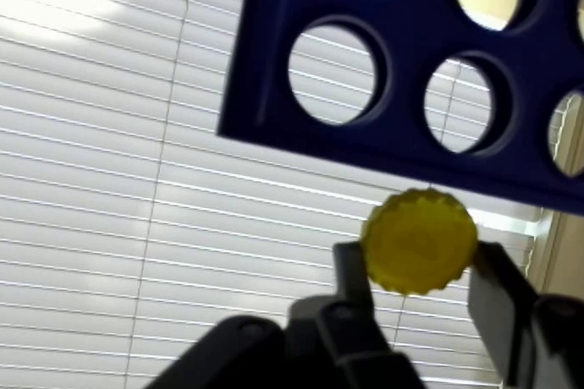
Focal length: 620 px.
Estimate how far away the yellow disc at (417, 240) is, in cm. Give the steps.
True size ≈ 3.0 cm
Opposite edges: (364, 257), (474, 223)
Size in the image = sqrt((474 - 364)^2 + (257 - 223)^2) = 115 px
Depth = focal length * true size / size in the image = 620 * 3.0 / 115 = 16.2 cm
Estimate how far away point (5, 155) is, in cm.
61.0
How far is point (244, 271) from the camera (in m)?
0.707
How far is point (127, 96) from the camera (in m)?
0.643
